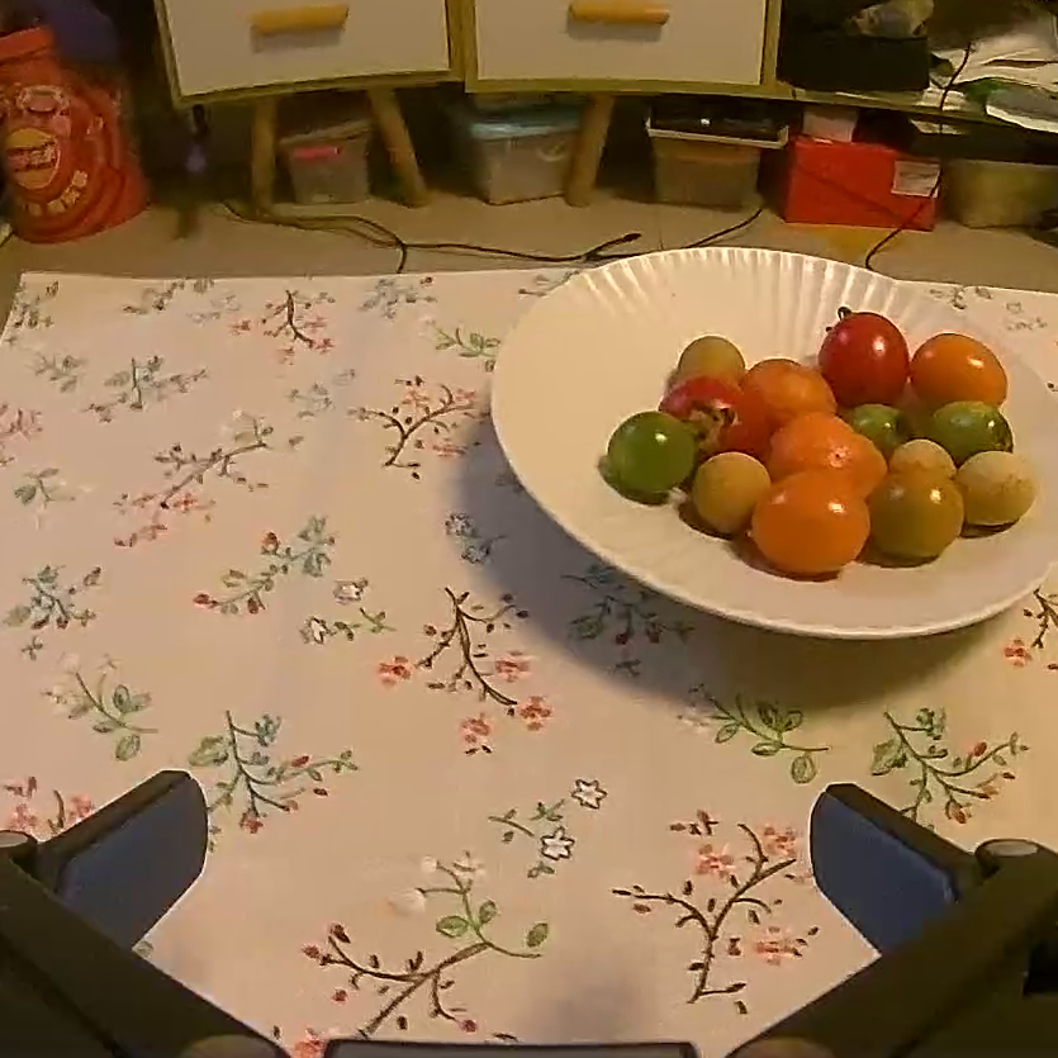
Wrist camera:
direction to move the white plate at (589, 356) to reach the orange tomato at (807, 529), left or right: right
The orange tomato at (807, 529) is placed, relative to the green fruit at (969, 426), to the left in this shot.
Moving the green fruit at (969, 426) over to the green tomato at (653, 454) requires a horizontal shift in the frame to the left.
Vertical direction of the orange tomato at (807, 529) from the white plate at (589, 356) in the frame: down
